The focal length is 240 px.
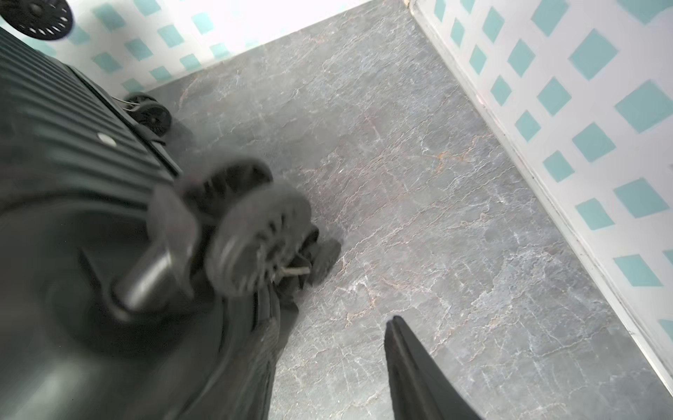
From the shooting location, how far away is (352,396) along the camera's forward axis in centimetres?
23.3

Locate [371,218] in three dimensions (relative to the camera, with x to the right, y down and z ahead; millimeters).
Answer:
(49, 16, 291)

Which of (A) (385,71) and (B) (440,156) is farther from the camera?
(A) (385,71)

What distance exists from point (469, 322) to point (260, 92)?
0.41m

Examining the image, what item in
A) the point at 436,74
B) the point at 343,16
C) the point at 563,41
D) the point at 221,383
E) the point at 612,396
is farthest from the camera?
the point at 343,16

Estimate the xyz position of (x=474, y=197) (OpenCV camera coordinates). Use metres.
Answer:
(0.171, -0.008, 0.283)

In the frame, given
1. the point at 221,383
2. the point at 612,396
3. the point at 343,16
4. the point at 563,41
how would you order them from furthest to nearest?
1. the point at 343,16
2. the point at 563,41
3. the point at 612,396
4. the point at 221,383

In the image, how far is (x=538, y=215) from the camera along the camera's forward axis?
0.27 meters

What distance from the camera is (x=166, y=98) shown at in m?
0.42

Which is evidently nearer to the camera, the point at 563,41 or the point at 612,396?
the point at 612,396

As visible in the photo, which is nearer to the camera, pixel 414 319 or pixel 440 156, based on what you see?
pixel 414 319

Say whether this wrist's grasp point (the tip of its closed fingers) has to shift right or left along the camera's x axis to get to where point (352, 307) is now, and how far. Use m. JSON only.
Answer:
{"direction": "right", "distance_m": 0.022}

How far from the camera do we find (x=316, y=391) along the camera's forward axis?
0.785ft

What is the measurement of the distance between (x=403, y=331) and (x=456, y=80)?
37.1cm

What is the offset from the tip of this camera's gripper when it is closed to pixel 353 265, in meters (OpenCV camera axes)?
(0.025, 0.016, 0.180)

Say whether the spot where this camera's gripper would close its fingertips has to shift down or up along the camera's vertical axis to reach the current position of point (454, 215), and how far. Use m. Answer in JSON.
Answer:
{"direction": "up", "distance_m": 0.039}

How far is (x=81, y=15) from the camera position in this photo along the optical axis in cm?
35.4

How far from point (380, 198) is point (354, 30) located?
29.6 cm

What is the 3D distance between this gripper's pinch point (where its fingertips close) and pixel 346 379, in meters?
0.18

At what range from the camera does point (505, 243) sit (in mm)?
261

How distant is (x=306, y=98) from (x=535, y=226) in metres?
0.34

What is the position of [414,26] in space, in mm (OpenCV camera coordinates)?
(139, -277, 392)

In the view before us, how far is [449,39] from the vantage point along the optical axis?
1.289ft

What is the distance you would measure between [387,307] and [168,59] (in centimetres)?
53.4

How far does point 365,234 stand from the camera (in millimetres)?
285

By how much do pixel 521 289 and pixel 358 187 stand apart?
7.97 inches

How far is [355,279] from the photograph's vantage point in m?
0.27
